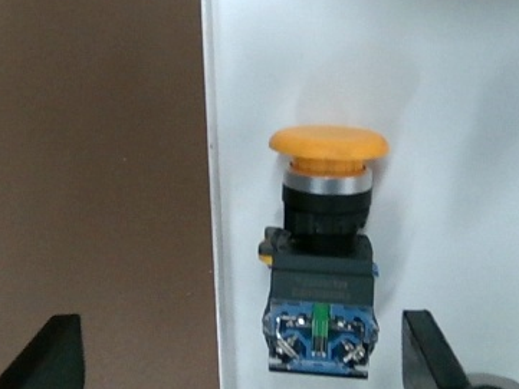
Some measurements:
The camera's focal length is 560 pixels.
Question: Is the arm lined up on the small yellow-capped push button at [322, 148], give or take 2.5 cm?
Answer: No

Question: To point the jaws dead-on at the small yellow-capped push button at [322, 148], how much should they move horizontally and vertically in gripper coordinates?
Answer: 3 cm to the right, then 5 cm up

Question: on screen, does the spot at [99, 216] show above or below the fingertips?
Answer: Above

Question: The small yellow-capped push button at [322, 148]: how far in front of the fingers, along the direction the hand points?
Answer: Approximately 3 cm

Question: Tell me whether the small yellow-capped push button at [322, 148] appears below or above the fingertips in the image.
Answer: Above

